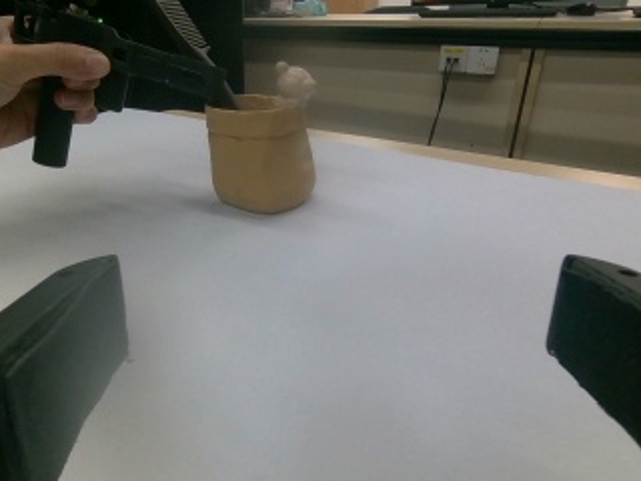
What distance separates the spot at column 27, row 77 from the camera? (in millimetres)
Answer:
262 millimetres
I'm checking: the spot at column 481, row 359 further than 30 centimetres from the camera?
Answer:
nope
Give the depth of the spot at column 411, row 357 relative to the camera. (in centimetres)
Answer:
20.4 centimetres
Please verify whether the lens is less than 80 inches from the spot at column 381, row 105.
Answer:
yep
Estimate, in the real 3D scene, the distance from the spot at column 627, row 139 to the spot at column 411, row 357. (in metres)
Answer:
1.405 metres
